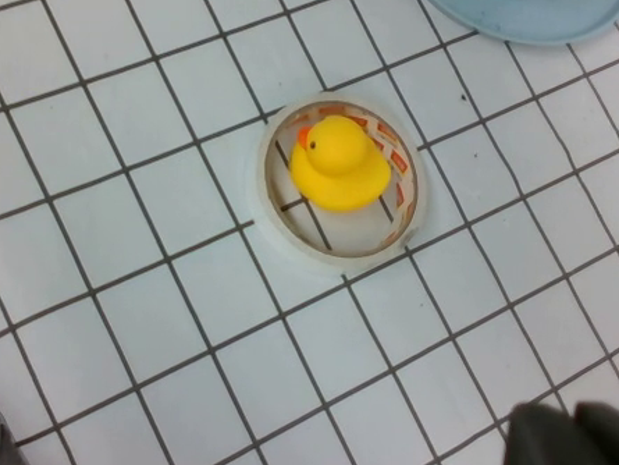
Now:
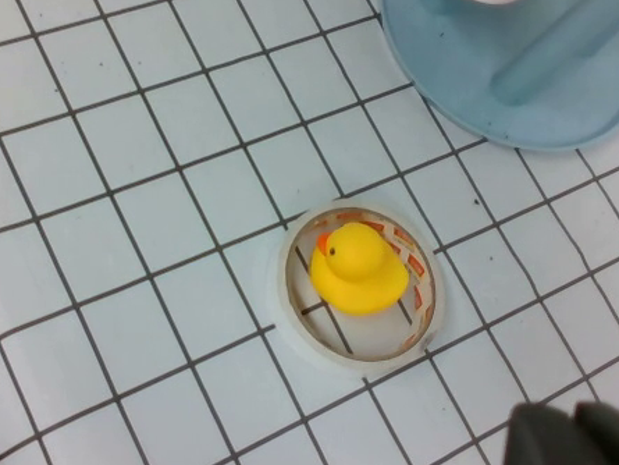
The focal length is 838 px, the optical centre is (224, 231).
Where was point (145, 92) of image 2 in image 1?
out of view
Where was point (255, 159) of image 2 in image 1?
[235, 49]
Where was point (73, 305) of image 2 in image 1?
[45, 198]
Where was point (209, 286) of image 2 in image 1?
[186, 180]
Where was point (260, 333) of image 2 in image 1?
[239, 229]
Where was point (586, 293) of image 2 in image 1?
[570, 191]
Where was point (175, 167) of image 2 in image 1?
[152, 57]
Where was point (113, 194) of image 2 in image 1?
[86, 84]
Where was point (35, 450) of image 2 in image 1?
[9, 342]
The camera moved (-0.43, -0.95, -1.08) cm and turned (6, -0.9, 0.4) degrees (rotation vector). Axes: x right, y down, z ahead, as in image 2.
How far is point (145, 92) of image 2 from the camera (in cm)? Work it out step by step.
Same point in image 1: out of view, so can't triangulate
Estimated depth: about 45.5 cm
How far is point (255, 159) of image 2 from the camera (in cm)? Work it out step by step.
Same point in image 1: (235, 49)
Lens distortion: small
Without the rotation = (235, 49) rotated by (-6, 0.9, -0.4) degrees = (247, 139)
Parallax in y = 139 - 159 = -20 px
Pixels from centre = 139 - 231 = -92 px
Depth = (focal length * move down - pixels from centre * move ahead) / parallax = (838 * (-0.95) - (-92) * (-1.08)) / (-20) = (-796.1 - 99.36) / (-20) = -895.46 / (-20) = 44.8 cm
